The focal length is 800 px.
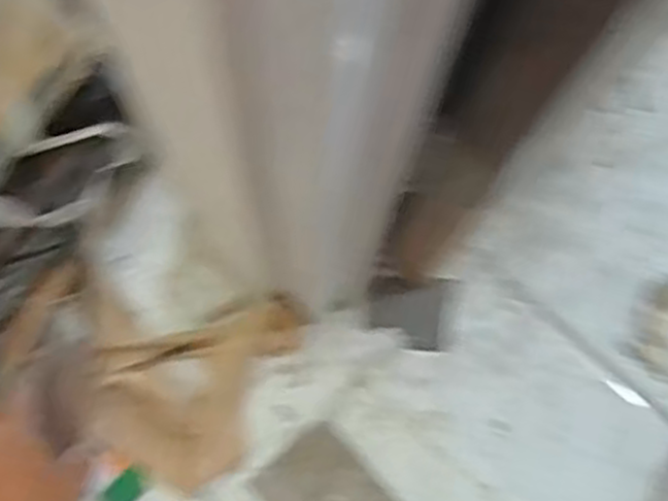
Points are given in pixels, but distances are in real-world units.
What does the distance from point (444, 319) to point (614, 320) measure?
13.9cm

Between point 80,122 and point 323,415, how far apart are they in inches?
12.53

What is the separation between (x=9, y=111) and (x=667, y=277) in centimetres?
56.3

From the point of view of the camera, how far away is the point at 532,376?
71.2 centimetres

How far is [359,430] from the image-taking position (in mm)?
695

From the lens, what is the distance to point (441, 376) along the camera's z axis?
2.337ft

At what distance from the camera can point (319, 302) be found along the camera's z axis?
698mm

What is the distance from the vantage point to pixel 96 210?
69.1 cm

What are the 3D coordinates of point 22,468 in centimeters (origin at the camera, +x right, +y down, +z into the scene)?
(-21.5, 14.7, 55.8)

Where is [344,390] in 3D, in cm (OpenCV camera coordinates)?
(0.6, 11.2, 69.7)

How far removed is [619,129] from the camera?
756 millimetres

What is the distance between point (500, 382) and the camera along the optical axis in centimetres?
71.2

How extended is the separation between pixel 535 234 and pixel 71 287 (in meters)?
0.409

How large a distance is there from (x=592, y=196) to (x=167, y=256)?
1.250 ft

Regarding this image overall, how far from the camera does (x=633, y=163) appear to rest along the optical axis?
746mm

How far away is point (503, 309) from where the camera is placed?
0.725m

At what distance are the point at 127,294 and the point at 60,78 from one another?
0.641 feet

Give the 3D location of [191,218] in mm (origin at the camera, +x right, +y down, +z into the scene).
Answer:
(-130, -30, 717)
